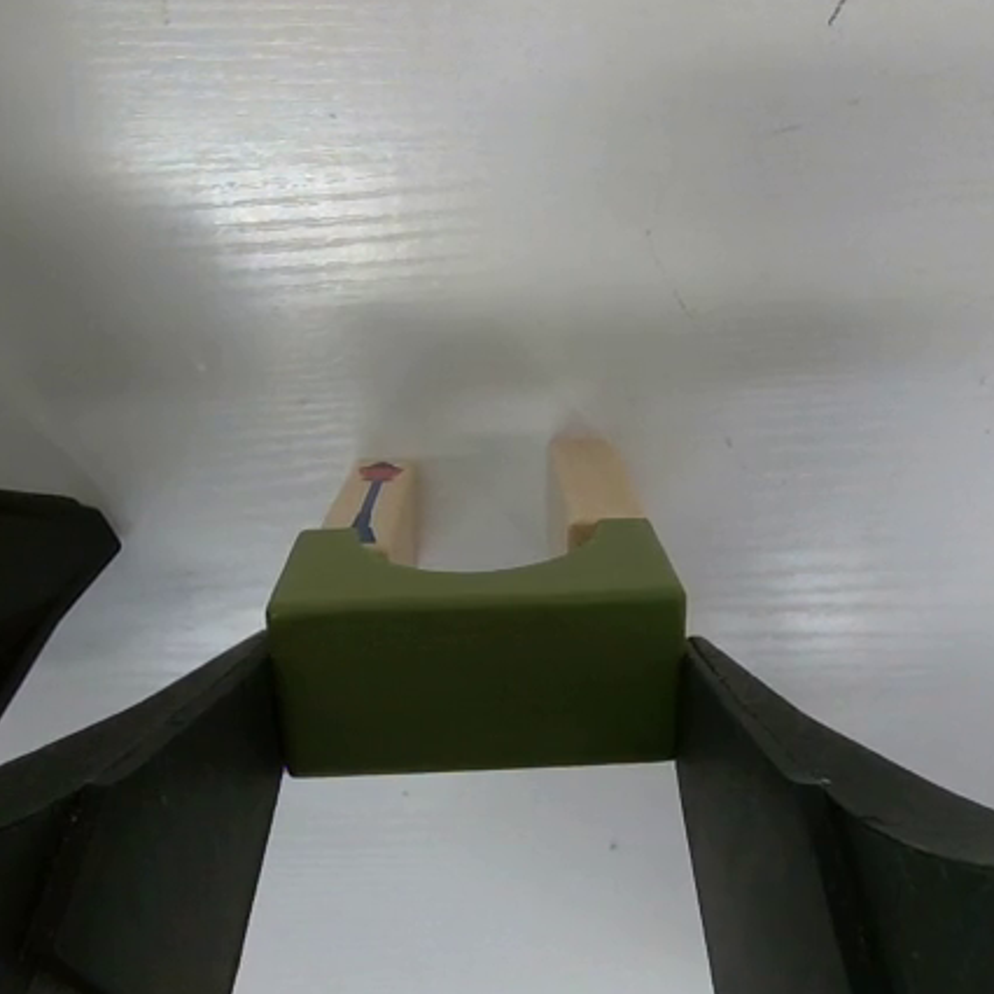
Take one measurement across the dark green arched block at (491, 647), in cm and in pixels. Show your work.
Actual size ≈ 6.0 cm
Edges: (272, 655), (685, 640)
Apparent size = √((685 − 272)² + (655 − 640)²) = 413 px
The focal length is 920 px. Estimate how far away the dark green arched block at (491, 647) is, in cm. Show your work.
Distance = focal length × actual size / apparent size = 920 × 6.0 / 413 = 13.4 cm
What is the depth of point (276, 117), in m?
0.192
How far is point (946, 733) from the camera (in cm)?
24.7
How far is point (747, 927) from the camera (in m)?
0.099
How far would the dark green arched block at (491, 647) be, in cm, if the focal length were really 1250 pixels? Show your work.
Distance = focal length × actual size / apparent size = 1250 × 6.0 / 413 = 18.2 cm
